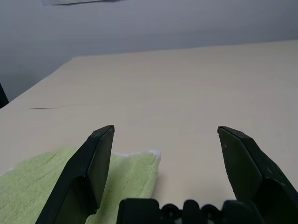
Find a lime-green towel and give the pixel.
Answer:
(135, 170)

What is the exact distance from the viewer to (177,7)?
27.59 inches

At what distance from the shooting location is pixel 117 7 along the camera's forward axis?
71.4cm

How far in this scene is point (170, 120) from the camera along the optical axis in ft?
0.895

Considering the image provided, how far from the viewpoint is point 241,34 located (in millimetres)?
737

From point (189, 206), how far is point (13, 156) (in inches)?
9.12

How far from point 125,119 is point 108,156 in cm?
17.1

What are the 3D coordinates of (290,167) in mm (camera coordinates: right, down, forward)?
(145, 54, 186)

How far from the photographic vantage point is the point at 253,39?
2.443 feet

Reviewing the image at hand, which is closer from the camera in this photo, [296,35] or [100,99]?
[100,99]

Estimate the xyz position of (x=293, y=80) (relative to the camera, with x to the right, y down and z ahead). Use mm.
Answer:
(314, -72, 397)

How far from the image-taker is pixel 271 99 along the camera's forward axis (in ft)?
1.060

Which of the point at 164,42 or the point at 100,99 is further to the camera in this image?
the point at 164,42

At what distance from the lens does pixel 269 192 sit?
7.1 centimetres

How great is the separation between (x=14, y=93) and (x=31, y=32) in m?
0.361

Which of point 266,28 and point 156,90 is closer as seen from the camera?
point 156,90

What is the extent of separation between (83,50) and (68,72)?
34.0cm

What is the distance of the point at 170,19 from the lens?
72.0 cm
